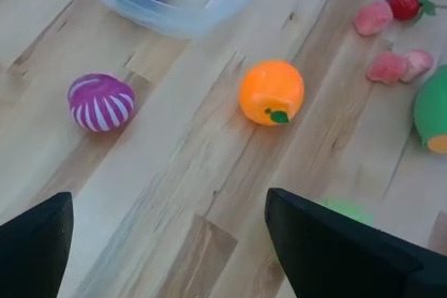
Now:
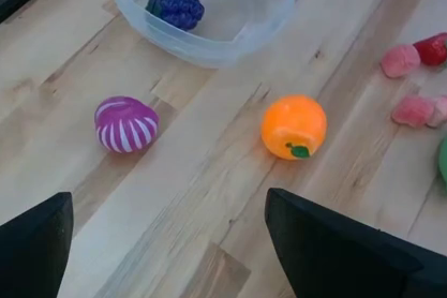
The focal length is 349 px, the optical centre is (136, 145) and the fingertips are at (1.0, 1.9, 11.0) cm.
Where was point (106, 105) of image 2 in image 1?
[79, 84]
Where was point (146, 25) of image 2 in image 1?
out of view
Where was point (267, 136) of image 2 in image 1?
[245, 104]
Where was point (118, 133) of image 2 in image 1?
[93, 112]
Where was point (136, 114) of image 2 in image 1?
[111, 90]
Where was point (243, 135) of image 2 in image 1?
[222, 105]
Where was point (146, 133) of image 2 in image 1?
[122, 110]
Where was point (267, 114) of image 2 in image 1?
[244, 81]
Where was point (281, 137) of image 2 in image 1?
[259, 104]
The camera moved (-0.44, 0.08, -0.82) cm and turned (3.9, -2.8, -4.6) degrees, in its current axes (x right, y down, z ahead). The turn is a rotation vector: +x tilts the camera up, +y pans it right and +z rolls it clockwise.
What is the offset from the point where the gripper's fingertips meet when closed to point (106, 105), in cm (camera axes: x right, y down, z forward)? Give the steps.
Match in image 1: (79, 84)
Lens distortion: small
With the camera's turn undone = (79, 84) rotated by (-3.9, 2.8, 4.6) degrees = (101, 105)
Shift in x = 101 − 106 = -5 px, too small to triangulate
Estimated depth ≈ 29.7 cm
Right of the camera = (x − centre x) × depth ÷ focal length = (106 − 136) × 29.7 ÷ 349 = -2.6 cm
Down from the camera = (y − centre y) × depth ÷ focal length = (105 − 145) × 29.7 ÷ 349 = -3.4 cm
From the fingertips = (right, down, depth) − fingertips = (-2.6, -3.4, 29.7) − (1.0, 1.9, 11.0) = (-3.6, -5.3, 18.7) cm
If I closed now, would that point be between the fingertips? no
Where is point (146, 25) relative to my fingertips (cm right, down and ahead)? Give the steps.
Match in image 1: out of view, so can't triangulate
Estimated depth ≈ 33.1 cm
Right of the camera = (x − centre x) × depth ÷ focal length = (146 − 136) × 33.1 ÷ 349 = 0.9 cm
Down from the camera = (y − centre y) × depth ÷ focal length = (25 − 145) × 33.1 ÷ 349 = -11.4 cm
From the fingertips = (right, down, depth) − fingertips = (0.9, -11.4, 33.1) − (1.0, 1.9, 11.0) = (-0.1, -13.3, 22.1) cm
If I closed now, would that point be between the fingertips? no
